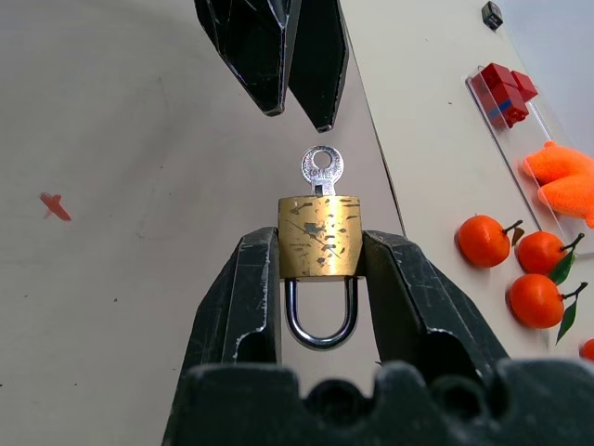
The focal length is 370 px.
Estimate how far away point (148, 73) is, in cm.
21.5
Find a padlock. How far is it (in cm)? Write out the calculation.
Position in the image: (320, 232)
Endpoints: (279, 248), (361, 248)
Size in the image = 361 - 279 = 82 px
Physical size ≈ 2.2 cm
Distance = focal length · physical size / size in the image = 370 · 2.2 / 82 = 9.9 cm
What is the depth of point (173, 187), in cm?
19.3
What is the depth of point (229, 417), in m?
0.05
